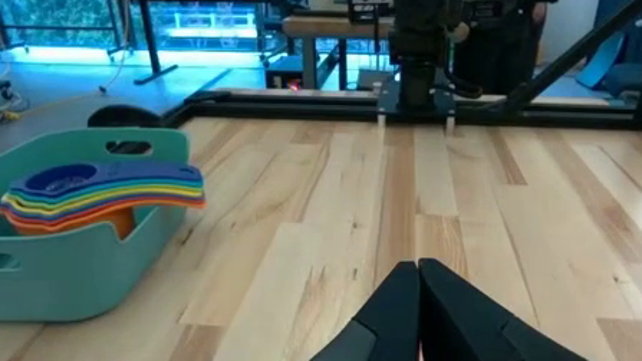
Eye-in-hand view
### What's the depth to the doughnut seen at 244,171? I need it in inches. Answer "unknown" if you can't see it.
unknown

